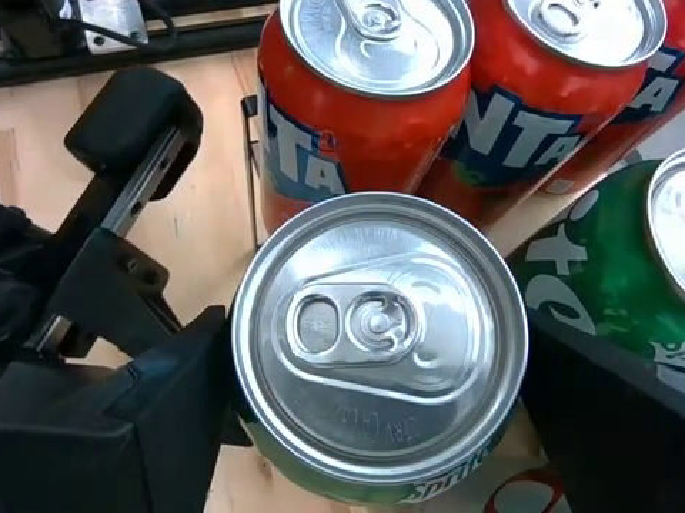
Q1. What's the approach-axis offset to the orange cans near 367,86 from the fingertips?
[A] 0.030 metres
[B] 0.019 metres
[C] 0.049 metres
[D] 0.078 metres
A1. A

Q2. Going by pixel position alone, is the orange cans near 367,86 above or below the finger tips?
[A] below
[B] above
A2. B

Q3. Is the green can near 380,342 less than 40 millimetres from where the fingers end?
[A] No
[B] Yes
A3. B

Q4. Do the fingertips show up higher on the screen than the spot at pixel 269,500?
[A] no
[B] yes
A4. B

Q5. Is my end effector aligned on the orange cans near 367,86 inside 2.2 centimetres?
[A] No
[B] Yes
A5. A

